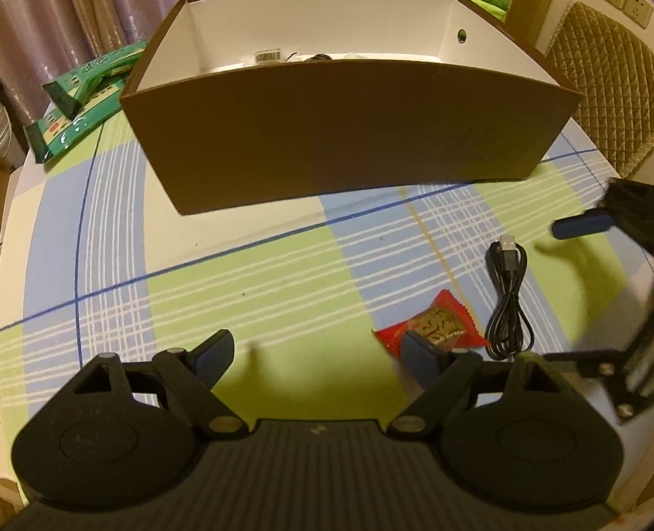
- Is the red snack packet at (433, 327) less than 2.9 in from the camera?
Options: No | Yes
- No
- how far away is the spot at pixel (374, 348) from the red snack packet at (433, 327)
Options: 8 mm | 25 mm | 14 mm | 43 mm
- 43 mm
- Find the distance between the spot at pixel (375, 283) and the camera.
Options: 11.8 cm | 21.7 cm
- 21.7 cm
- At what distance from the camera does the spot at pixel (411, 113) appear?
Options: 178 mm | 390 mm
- 178 mm
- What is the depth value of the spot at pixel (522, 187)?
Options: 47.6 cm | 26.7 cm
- 26.7 cm
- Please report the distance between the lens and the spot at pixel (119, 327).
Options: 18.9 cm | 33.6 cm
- 18.9 cm
